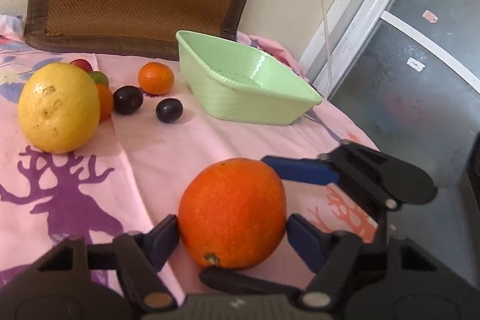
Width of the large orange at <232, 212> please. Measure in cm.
Maybe 5.6cm.

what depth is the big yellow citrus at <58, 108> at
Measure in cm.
The depth is 13.8cm.

